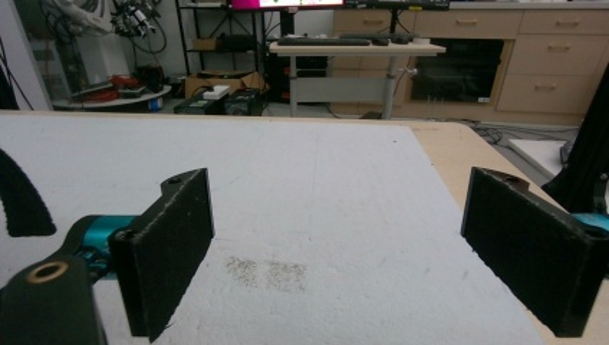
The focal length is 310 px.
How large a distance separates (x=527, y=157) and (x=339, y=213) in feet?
6.827

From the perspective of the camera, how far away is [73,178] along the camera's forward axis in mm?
301

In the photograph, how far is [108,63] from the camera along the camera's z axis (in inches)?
107.29

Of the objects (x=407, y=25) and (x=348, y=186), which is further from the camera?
(x=407, y=25)

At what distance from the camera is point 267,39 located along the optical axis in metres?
3.164

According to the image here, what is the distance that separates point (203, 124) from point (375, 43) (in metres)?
1.297

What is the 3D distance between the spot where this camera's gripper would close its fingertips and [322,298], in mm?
89

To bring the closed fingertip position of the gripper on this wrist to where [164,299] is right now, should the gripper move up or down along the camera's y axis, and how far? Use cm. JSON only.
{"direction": "down", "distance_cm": 2.3}

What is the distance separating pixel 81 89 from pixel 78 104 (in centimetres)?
18.1

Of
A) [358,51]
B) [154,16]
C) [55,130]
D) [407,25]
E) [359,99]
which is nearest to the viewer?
[55,130]

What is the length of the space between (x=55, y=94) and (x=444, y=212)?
3.199m

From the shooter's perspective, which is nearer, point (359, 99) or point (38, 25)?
point (359, 99)

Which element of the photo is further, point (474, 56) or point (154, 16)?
point (154, 16)

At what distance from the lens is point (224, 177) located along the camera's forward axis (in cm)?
30.2

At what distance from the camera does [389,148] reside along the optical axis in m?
0.366

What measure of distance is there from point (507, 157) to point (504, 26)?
3.359 feet

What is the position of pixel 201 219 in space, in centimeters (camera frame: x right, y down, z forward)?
(-3.1, 1.4, 9.3)

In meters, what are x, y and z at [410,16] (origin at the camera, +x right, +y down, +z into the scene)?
(0.785, -1.152, 2.303)

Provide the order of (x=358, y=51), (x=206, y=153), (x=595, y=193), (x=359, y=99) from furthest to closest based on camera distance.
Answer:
(x=359, y=99)
(x=358, y=51)
(x=595, y=193)
(x=206, y=153)

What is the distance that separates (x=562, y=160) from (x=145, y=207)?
7.020 feet

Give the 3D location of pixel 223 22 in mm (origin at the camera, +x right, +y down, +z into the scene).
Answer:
(-833, -1540, 3201)

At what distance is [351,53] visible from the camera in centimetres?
139.4

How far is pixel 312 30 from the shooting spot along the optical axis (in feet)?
9.578

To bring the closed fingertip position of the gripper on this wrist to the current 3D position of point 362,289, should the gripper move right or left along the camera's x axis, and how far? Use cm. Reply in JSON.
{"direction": "right", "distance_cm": 2.5}

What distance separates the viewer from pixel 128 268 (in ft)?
0.203

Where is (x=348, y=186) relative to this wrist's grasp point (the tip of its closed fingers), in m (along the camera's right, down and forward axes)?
(0.031, 0.006, 0.174)

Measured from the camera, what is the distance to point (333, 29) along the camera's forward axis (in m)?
2.423
